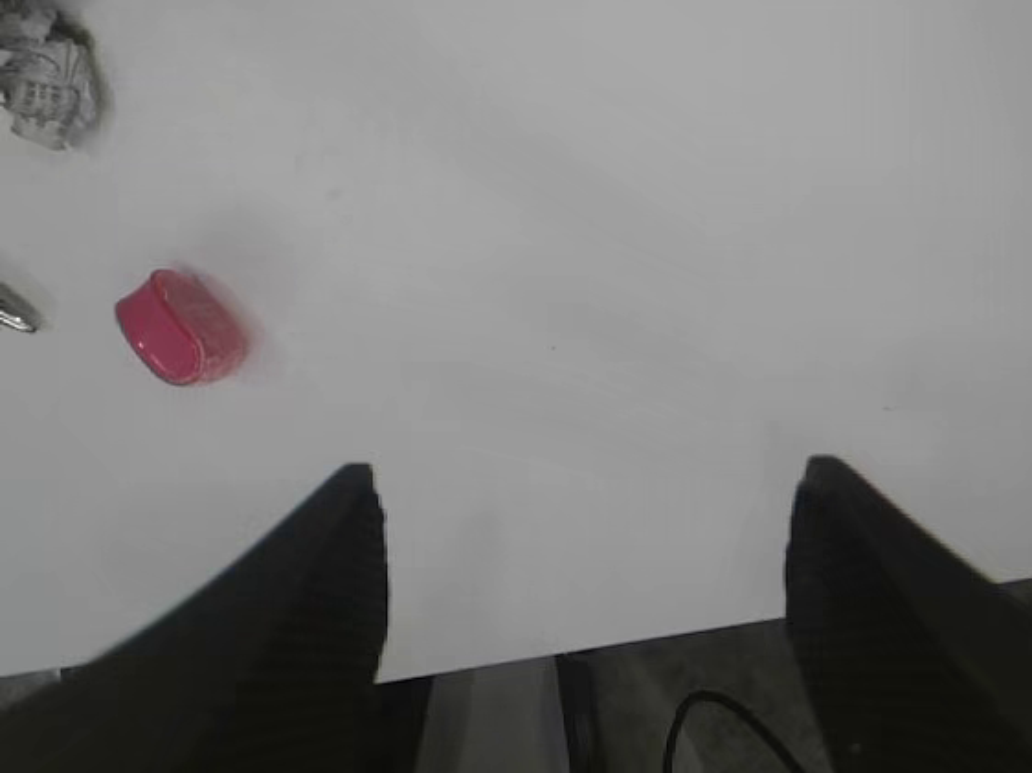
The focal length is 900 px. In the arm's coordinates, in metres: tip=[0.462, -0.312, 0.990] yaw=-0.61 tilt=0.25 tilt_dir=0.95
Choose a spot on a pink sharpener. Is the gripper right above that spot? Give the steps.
Pink sharpener: at (177, 327)
Where the gripper would land: (569, 267)
Error right in the picture ≈ -0.125 m
Error up in the picture ≈ -0.014 m
Picture right, in the arm's axes = (cos(yaw), sin(yaw)) = (cos(-0.61), sin(-0.61)) = (0.820, -0.573)
Picture up, in the arm's axes = (-sin(yaw), cos(yaw)) = (0.573, 0.820)
Move = error right × picture right + error up × picture up = -0.125 × (0.820, -0.573) + (-0.014) × (0.573, 0.820) = (-0.111, 0.060) m
New position = tip + move = (0.462, -0.312) + (-0.111, 0.060) = (0.351, -0.252) m
Distance to move = √((-0.111)² + 0.060²) = 0.126 m
Lined up (within 0.02 m)? 0.126 ≥ 0.02, so no
